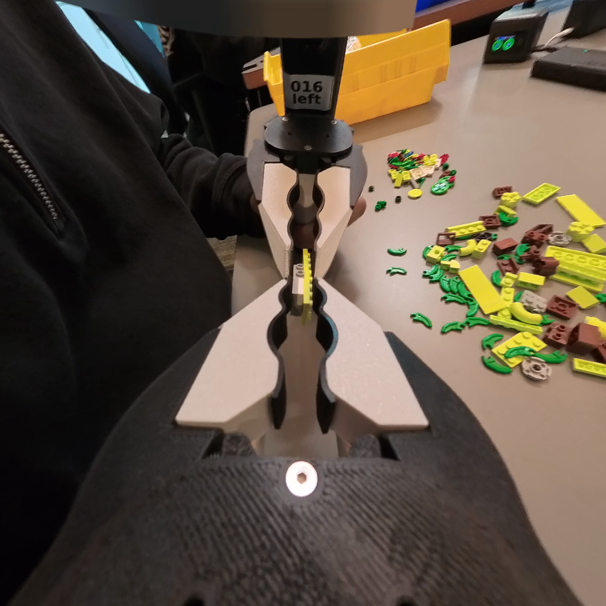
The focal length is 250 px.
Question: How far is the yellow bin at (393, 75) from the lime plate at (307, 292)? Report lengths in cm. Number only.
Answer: 48.3

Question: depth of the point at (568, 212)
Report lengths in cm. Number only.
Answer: 25.0

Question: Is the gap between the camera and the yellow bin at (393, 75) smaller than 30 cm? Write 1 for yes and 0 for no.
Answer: 0

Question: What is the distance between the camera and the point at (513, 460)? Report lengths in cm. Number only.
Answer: 15.5

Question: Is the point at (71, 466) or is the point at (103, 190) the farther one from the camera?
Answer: point at (103, 190)

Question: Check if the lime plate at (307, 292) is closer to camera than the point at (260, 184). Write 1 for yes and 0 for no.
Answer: 1

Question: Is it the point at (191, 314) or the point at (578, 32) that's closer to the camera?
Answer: point at (191, 314)

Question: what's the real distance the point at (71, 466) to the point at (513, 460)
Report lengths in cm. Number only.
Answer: 26.3

